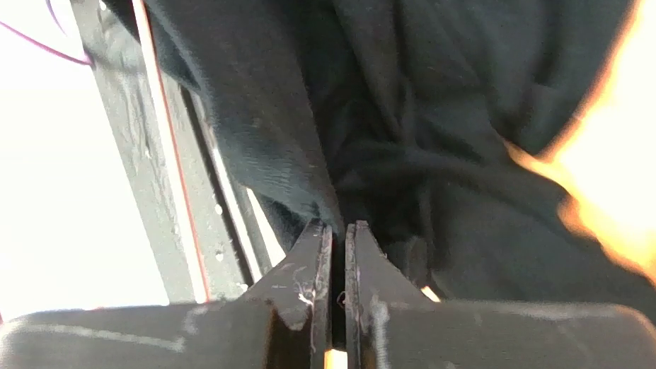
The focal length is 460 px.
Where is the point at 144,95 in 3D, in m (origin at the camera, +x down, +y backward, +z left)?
(-0.086, -0.439, 0.175)

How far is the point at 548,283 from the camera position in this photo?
0.780ft

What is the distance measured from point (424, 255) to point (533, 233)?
59 millimetres

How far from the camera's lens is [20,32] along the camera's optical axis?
1.828 feet

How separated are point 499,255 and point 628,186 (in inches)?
2.94

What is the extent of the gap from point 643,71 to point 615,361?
24.2 cm

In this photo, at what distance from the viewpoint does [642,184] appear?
8.91 inches

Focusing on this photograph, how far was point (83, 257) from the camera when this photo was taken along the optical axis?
0.556 m

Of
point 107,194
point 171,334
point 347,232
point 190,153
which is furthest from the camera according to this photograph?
point 107,194

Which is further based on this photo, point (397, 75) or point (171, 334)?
point (397, 75)

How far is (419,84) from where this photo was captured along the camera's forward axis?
24.3cm

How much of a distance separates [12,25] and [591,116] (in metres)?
0.644

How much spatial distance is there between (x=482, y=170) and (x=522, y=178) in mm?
21

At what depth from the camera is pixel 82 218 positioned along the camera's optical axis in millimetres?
543

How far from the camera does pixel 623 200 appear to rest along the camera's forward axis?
0.762 ft

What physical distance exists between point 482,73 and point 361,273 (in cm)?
17.2

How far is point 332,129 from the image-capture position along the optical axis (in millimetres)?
249

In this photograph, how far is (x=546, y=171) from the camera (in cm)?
25.0

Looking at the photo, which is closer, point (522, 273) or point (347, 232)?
point (347, 232)

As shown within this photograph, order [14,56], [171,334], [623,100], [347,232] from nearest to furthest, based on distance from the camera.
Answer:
[171,334] → [347,232] → [623,100] → [14,56]

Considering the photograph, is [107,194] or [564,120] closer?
[564,120]

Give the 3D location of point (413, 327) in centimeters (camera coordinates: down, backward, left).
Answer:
(1.1, -3.3, -0.6)

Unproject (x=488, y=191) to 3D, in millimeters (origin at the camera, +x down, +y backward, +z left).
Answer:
(4, -243, -87)
